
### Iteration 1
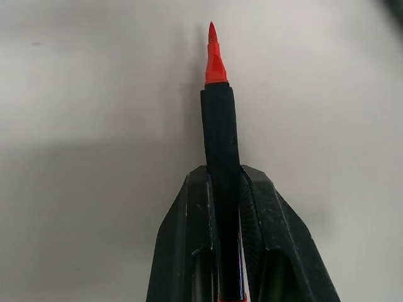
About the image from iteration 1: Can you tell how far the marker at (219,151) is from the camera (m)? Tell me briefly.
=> It's about 0.091 m away.

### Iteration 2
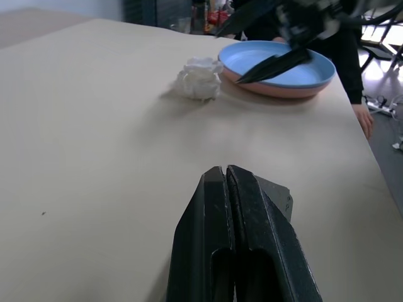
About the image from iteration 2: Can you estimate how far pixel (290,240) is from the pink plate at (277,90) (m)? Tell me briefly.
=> About 0.317 m.
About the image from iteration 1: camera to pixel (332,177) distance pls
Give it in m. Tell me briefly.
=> It's roughly 0.111 m from the lens.
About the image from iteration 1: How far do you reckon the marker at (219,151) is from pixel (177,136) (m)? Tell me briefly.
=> My estimate is 0.022 m.
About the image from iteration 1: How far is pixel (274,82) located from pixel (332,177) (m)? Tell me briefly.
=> Roughly 0.050 m in a straight line.
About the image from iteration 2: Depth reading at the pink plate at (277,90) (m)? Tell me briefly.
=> Roughly 0.348 m from the viewpoint.
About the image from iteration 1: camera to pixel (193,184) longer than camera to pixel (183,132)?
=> no
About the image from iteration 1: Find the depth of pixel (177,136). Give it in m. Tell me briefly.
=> It's 0.104 m away.
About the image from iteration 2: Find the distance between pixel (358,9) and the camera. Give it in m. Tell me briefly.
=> Looks like 0.230 m.
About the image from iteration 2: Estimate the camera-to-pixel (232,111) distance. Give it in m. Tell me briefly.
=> About 0.326 m from the camera.
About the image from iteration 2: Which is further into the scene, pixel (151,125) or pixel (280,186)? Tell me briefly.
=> I'd go with pixel (151,125).
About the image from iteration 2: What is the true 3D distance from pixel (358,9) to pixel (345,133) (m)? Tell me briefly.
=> approx 0.145 m
